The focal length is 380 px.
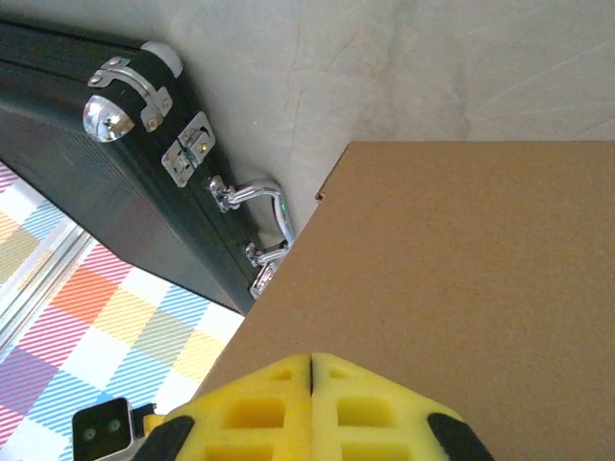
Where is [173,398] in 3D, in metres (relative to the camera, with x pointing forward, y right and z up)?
(0.718, -0.248, -0.318)

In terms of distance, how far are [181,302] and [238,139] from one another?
1.988 ft

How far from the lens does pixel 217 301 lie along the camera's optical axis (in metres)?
0.406

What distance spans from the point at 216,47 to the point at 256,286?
0.784 ft

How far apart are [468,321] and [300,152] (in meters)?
0.149

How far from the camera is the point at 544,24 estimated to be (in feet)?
0.387

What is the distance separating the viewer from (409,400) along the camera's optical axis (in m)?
0.068

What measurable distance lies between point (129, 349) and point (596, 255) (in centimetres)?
77.7

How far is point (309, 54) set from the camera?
0.549 ft

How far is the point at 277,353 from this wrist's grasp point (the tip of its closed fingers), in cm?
4.3

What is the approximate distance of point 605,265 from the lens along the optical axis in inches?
4.41

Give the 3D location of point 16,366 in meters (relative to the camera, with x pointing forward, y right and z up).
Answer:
(0.671, -0.514, -0.242)

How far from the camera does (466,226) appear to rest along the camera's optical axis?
0.140m

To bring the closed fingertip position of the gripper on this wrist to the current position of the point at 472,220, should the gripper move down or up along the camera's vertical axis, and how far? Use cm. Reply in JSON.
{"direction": "up", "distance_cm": 3.9}

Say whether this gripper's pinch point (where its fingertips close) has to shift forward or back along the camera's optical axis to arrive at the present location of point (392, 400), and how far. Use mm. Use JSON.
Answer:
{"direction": "back", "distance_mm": 24}

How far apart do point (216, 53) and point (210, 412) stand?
179 mm

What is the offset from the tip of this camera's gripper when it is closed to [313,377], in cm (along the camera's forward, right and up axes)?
(-1.6, 0.1, 0.5)

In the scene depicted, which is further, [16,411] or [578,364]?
[16,411]

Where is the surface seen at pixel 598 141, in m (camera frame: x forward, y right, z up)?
(0.142, 0.112, 0.034)

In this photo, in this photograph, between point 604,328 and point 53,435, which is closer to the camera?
point 604,328

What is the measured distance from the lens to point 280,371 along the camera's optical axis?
81mm

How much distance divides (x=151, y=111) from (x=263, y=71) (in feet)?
0.196

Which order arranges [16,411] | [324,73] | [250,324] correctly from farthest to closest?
[16,411], [324,73], [250,324]

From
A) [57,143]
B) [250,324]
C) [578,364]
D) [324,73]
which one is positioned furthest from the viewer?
[57,143]

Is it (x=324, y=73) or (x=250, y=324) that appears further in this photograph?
(x=324, y=73)

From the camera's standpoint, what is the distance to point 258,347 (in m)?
0.138

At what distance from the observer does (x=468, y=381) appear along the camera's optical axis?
10.4 cm
